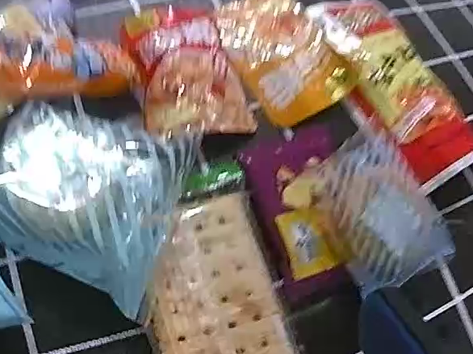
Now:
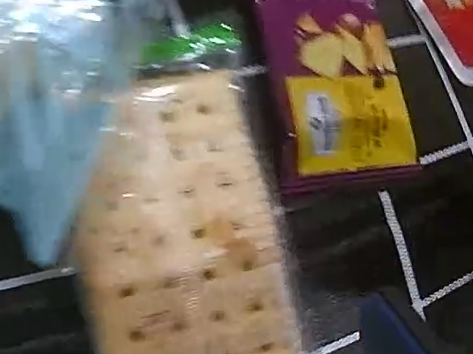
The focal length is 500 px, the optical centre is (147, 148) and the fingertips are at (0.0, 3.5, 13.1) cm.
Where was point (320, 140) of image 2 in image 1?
[304, 253]
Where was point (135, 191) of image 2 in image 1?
[182, 275]
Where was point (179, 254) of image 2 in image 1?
[212, 312]
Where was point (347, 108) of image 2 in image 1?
[319, 228]
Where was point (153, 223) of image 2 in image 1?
[195, 294]
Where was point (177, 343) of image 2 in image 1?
out of view
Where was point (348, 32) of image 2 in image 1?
[314, 171]
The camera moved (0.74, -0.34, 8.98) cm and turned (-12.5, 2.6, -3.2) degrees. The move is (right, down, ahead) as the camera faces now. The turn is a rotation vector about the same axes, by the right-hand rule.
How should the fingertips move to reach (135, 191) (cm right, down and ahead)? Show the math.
Same point in image 1: (182, 275)
Lens distortion: too large to triangulate
Estimated depth ≈ 16.2 cm
Right of the camera = (x − centre x) × depth / focal length = (135 − 147) × 16.2 / 500 = -0.4 cm
Down from the camera = (y − centre y) × depth / focal length = (191 − 148) × 16.2 / 500 = 1.4 cm
From the fingertips = (right, down, depth) − fingertips = (-0.4, 1.4, 16.2) − (0.0, 3.5, 13.1) = (-0.4, -2.1, 3.1) cm
Between the fingers? no
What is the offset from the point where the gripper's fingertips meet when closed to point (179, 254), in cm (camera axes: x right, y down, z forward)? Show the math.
Same point in image 1: (212, 312)
Lens distortion: too large to triangulate
Estimated depth ≈ 15.8 cm
Right of the camera = (x − centre x) × depth / focal length = (179 − 147) × 15.8 / 500 = 1.0 cm
Down from the camera = (y − centre y) × depth / focal length = (254 − 148) × 15.8 / 500 = 3.3 cm
From the fingertips = (right, down, depth) − fingertips = (1.0, 3.3, 15.8) − (0.0, 3.5, 13.1) = (1.0, -0.2, 2.7) cm
Between the fingers? no
